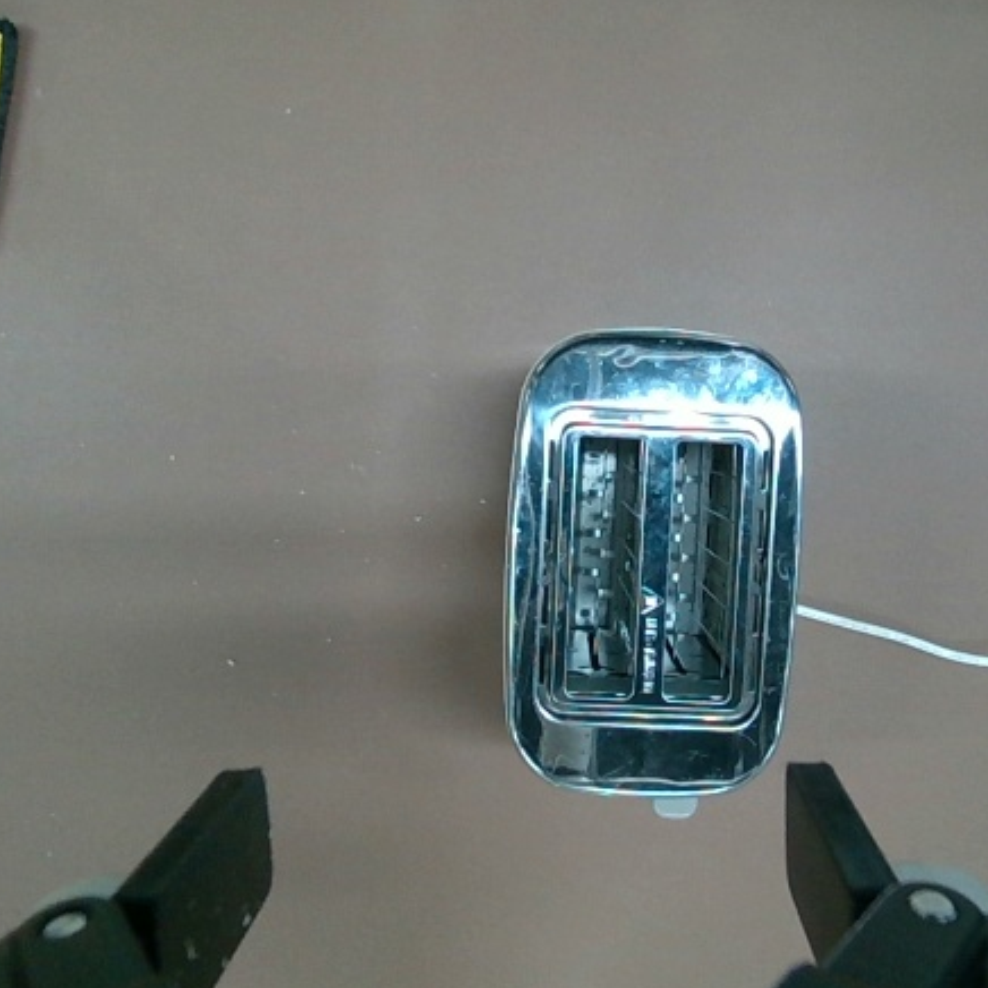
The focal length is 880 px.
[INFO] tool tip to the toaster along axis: 30.2 cm
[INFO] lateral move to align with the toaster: right: 5.2 cm
